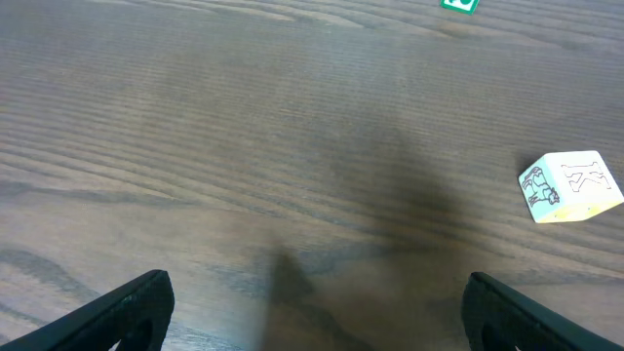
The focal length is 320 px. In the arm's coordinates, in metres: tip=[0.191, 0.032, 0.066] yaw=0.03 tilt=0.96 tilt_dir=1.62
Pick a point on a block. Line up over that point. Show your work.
Block: at (570, 190)
Going straight down, the gripper lands at: (315, 314)
Error right in the image ≈ 0.132 m
Error up in the image ≈ 0.056 m
Image right, in the arm's axes = (cos(yaw), sin(yaw)) = (cos(0.03), sin(0.03)) = (1.000, 0.030)
Image up, in the arm's axes = (-sin(yaw), cos(yaw)) = (-0.030, 1.000)
Move = error right · image right + error up · image up = 0.132 · (1.000, 0.030) + 0.056 · (-0.030, 1.000) = (0.130, 0.060) m
New position = tip + move = (0.191, 0.032) + (0.130, 0.060) = (0.321, 0.092) m
Distance to move = √(0.130² + 0.060²) = 0.143 m
Lined up already (within 0.02 m)? 0.143 ≥ 0.02, so no
